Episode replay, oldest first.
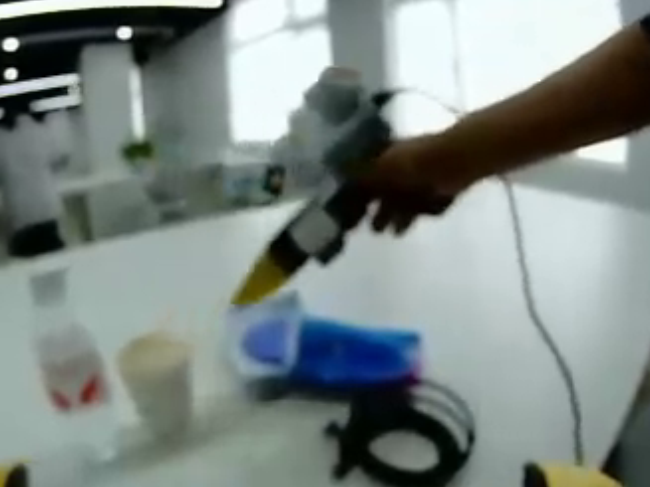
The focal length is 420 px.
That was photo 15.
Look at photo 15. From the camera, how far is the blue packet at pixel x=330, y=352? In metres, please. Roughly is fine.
0.4 metres.
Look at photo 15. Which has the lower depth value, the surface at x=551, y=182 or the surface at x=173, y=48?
The surface at x=551, y=182.
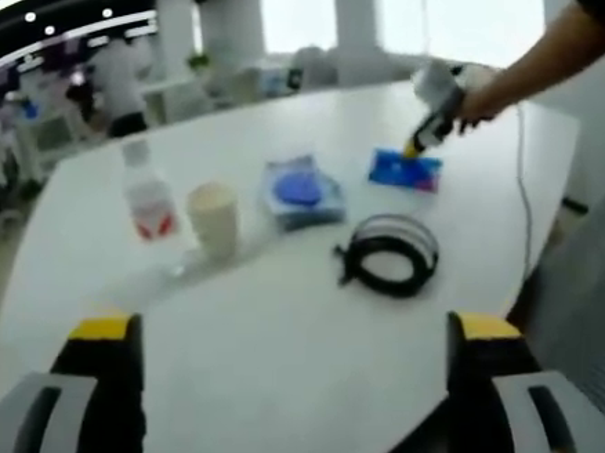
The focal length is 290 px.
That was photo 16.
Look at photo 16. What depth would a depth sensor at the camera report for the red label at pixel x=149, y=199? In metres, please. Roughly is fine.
0.3 metres.
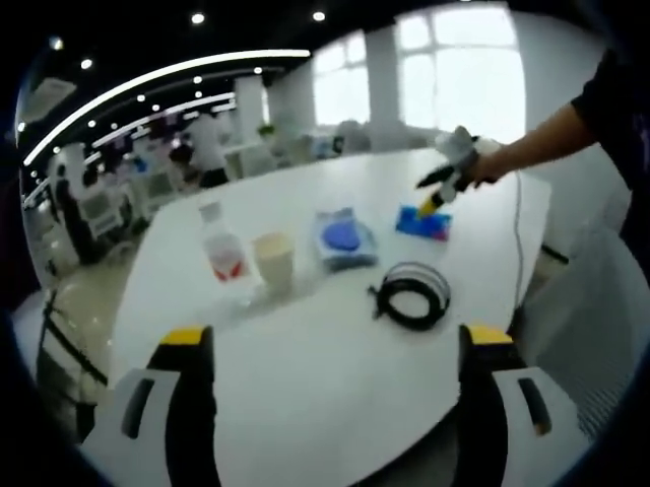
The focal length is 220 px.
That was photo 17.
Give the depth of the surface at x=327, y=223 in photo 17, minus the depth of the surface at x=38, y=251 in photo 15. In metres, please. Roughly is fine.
-1.8 metres.
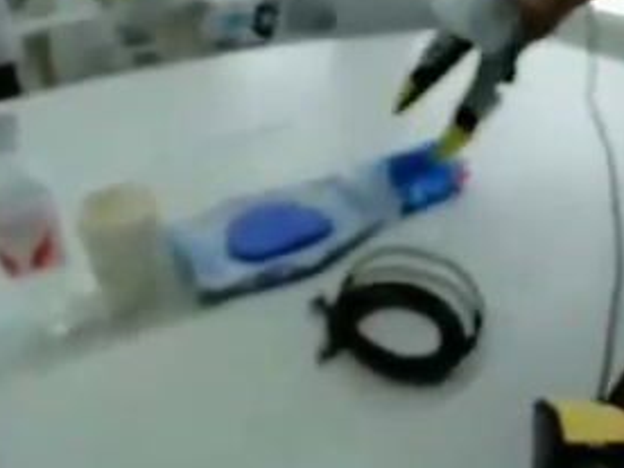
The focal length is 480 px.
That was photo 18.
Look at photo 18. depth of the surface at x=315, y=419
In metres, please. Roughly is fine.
0.3 metres.
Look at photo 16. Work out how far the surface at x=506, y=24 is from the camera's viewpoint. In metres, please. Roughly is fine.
1.5 metres.
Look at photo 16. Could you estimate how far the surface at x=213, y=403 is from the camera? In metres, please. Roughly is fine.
0.2 metres.
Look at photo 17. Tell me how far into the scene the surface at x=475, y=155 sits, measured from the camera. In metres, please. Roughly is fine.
0.3 metres.
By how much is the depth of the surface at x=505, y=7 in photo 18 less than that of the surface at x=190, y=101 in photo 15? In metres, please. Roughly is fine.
4.9 metres.
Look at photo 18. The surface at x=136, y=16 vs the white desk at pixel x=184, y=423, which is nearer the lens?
The white desk at pixel x=184, y=423.
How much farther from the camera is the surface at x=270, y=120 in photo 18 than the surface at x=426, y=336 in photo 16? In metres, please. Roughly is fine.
0.5 metres.
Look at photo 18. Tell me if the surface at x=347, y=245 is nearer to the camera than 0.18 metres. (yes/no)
No.
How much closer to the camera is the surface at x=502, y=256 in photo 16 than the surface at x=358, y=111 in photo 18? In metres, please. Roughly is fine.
0.5 metres.
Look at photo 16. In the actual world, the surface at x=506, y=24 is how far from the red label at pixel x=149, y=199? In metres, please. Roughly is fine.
2.6 metres.
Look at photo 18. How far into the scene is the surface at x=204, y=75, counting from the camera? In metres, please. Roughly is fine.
1.0 metres.
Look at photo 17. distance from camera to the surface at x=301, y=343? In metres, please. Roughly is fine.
0.3 metres.
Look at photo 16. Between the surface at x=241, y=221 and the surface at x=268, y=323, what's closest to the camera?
The surface at x=268, y=323.
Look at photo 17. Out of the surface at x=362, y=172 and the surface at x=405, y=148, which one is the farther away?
The surface at x=405, y=148.
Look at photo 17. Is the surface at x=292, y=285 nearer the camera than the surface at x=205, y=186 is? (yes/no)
Yes.
